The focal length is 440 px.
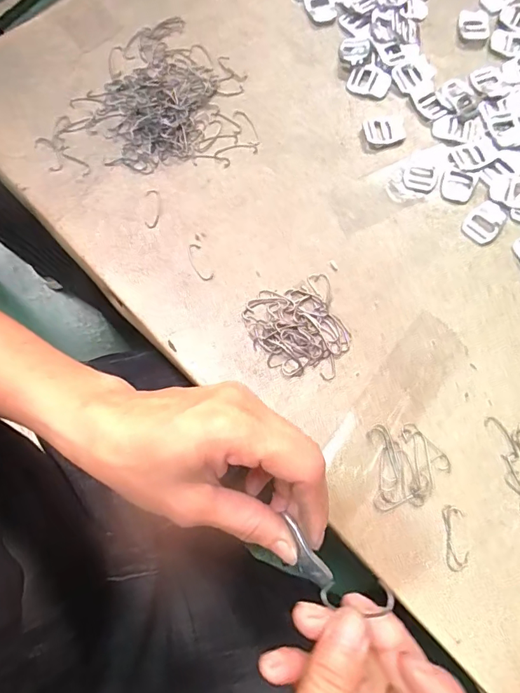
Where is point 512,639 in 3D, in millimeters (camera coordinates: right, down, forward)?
(174, 201, 305)

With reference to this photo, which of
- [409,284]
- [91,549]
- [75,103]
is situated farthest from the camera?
[75,103]

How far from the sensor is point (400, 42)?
438 millimetres

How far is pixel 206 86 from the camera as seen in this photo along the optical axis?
428mm

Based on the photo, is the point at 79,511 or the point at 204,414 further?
the point at 79,511

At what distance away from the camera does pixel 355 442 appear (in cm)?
33.7

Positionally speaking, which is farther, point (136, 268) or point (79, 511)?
point (136, 268)

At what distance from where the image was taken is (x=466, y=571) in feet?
1.036

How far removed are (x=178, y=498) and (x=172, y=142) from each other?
333mm

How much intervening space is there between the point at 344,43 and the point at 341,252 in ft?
0.761

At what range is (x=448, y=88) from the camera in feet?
1.400

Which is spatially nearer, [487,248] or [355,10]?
[487,248]

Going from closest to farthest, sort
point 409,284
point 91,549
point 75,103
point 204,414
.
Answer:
1. point 204,414
2. point 91,549
3. point 409,284
4. point 75,103

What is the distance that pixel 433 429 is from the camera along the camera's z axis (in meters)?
0.342

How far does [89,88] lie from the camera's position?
1.406ft

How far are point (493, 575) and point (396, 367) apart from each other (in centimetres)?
16.2

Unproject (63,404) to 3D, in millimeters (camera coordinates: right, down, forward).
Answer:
(-95, 28, 215)

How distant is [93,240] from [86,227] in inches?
0.53

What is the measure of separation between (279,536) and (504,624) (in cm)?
21.8

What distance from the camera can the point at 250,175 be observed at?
15.97 inches

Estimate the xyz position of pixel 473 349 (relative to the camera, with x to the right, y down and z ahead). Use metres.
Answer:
(0.173, 0.002, 0.361)

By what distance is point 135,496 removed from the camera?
0.648 feet

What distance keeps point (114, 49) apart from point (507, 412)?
0.496 meters
